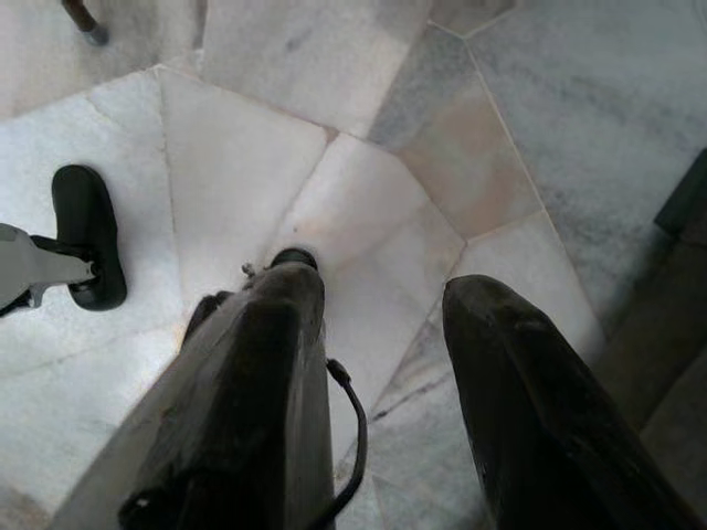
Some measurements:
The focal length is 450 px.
> How far is pixel (116, 246) from me, looking through this camera (cm)?
61.6 centimeters
> I'd like to know the distance between pixel (38, 467) and pixel (686, 375). In cm, please.
85.8 centimeters
> From this vantage point, how far off is pixel (441, 194) (cm)?
62.9 centimeters
> Tell me the distance from the viewpoint to pixel (514, 380). In cm, please.
6.4 centimeters
> Tell me which of pixel (686, 375) and pixel (38, 467) sits nearer to the lens.
Pixel (686, 375)
> Need depth of pixel (114, 411) from the camera. In cm, please.
65.2 centimeters
> Please give distance of pixel (177, 134) from pixel (116, 246). In cm, please.
17.8 centimeters
> what depth is pixel (177, 134) at
In cm, please.
60.0 centimeters
